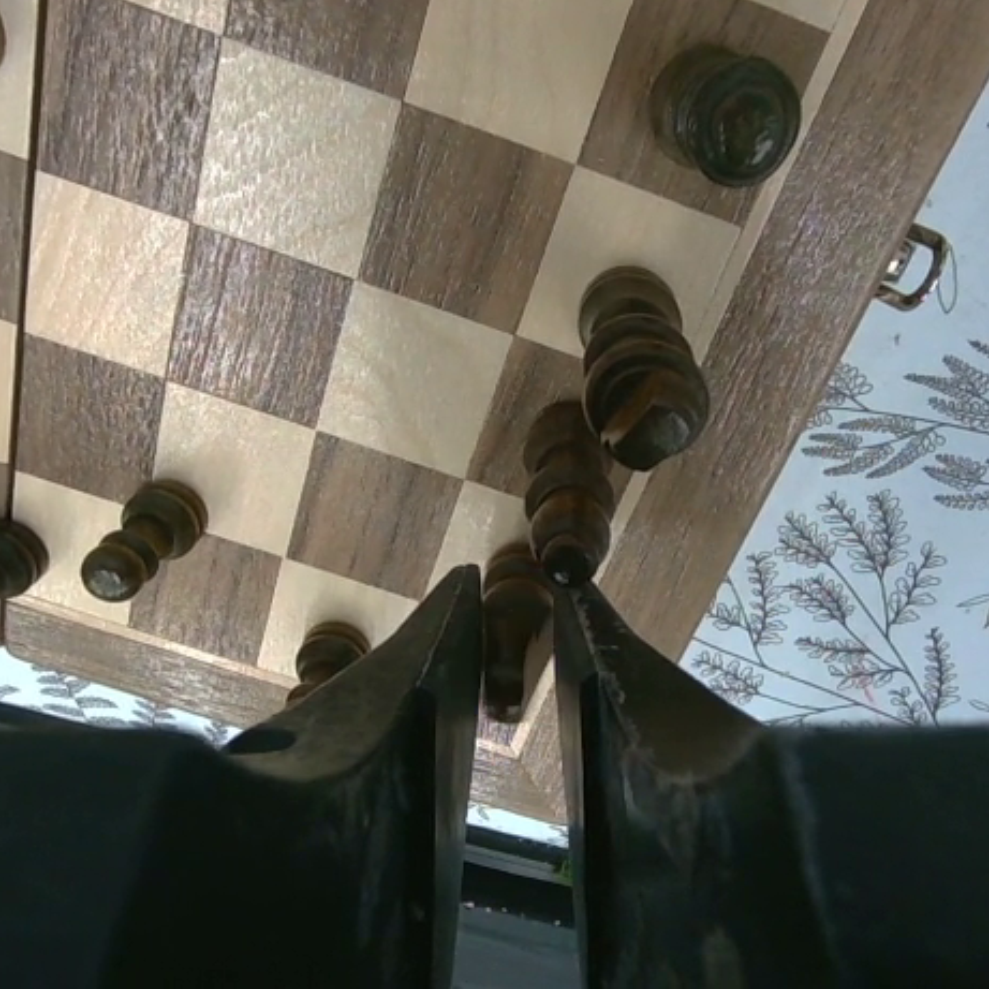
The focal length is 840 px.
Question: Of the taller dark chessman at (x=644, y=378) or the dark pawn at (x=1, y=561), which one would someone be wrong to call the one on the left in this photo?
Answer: the taller dark chessman

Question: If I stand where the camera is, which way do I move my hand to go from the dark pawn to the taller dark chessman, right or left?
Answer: right

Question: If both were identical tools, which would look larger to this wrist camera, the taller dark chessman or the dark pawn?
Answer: the taller dark chessman

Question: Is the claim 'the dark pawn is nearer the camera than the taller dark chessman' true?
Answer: no

